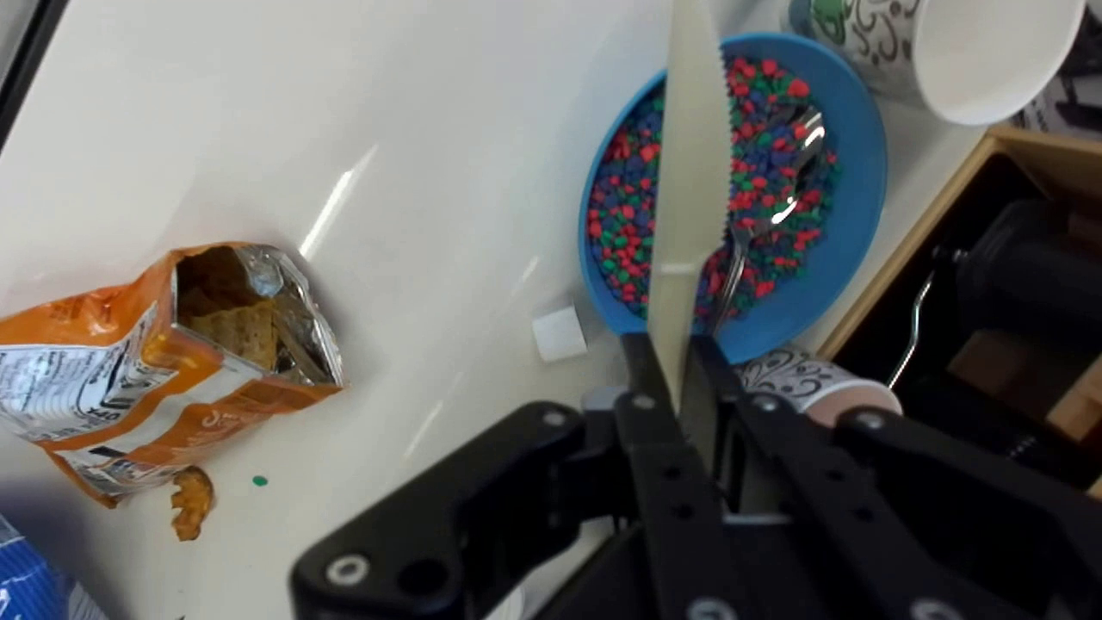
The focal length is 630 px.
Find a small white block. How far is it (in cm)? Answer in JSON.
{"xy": [560, 335], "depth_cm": 37.5}
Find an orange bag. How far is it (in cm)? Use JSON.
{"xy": [163, 370], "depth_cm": 25.5}
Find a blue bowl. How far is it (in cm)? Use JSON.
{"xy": [860, 190], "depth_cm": 32.1}
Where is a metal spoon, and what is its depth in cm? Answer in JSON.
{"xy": [735, 270], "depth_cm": 32.5}
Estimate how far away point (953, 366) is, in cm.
39.9
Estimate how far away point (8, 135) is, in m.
0.28
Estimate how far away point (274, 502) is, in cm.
39.0
